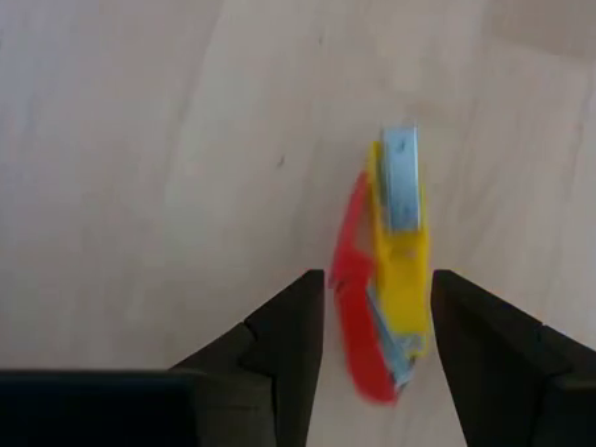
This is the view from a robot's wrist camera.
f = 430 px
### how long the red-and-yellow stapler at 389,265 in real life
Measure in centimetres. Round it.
~9 centimetres.

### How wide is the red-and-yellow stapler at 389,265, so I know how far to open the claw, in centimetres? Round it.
~3 centimetres.

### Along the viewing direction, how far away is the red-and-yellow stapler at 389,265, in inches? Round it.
~5 inches.

